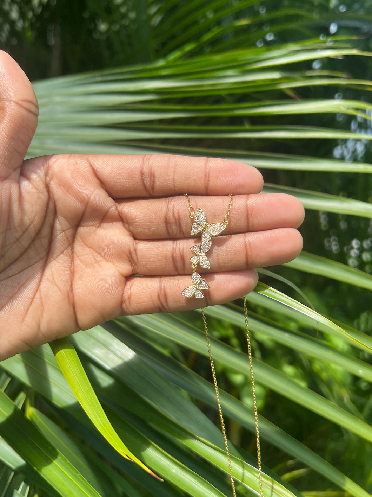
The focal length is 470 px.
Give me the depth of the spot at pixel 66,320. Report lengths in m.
0.293m
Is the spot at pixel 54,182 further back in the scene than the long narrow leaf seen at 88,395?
yes
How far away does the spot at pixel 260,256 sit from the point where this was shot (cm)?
29.2cm
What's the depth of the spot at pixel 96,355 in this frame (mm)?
290mm
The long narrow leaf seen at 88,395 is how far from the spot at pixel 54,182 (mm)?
131mm
